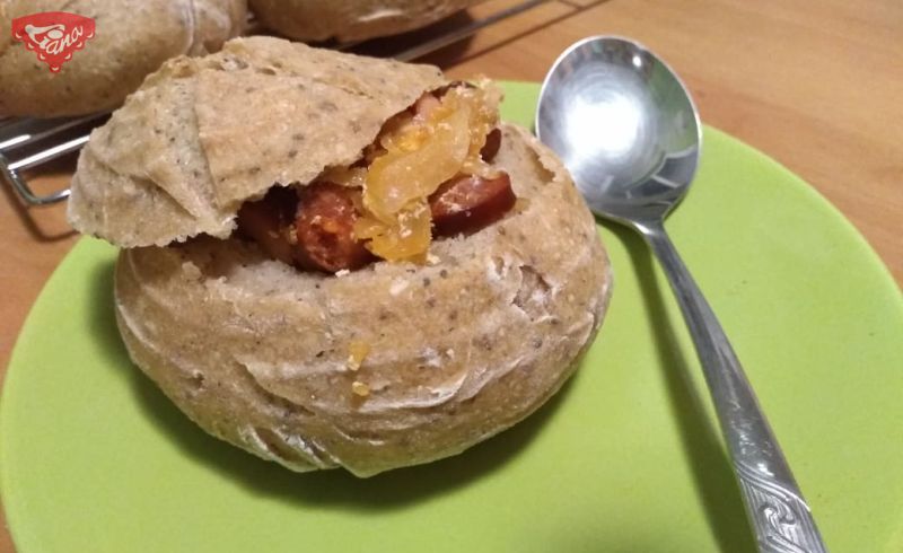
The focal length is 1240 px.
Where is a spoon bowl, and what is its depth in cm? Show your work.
Position in the image: (620, 128)
Opposite edges: (575, 44), (665, 213)
Size in pixels = √((665 − 575)² + (213 − 44)²) = 191 px
Real size ≈ 5.9 cm
Distance from the camera = focal length × real size ÷ size in pixels = 1240 × 5.9 ÷ 191 = 38.3 cm
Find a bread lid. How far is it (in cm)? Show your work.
Position in the image: (230, 135)
Opposite edges: (68, 210), (434, 68)
Size in pixels = √((434 − 68)² + (210 − 68)²) = 393 px
Real size ≈ 8.9 cm
Distance from the camera = focal length × real size ÷ size in pixels = 1240 × 8.9 ÷ 393 = 28.1 cm
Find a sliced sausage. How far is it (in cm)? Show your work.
Position in the image: (327, 229)
Opposite edges: (317, 183), (336, 270)
Size in pixels = √((336 − 317)² + (270 − 183)²) = 89 px
Real size ≈ 2.0 cm
Distance from the camera = focal length × real size ÷ size in pixels = 1240 × 2.0 ÷ 89 = 27.9 cm
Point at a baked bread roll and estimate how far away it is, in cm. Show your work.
Position in the image: (322, 317)
Opposite edges: (82, 155), (575, 358)
Size in pixels = √((575 − 82)² + (358 − 155)²) = 533 px
Real size ≈ 12.0 cm
Distance from the camera = focal length × real size ÷ size in pixels = 1240 × 12.0 ÷ 533 = 27.9 cm
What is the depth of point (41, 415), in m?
0.300
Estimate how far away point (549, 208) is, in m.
0.298
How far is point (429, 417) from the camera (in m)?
0.277
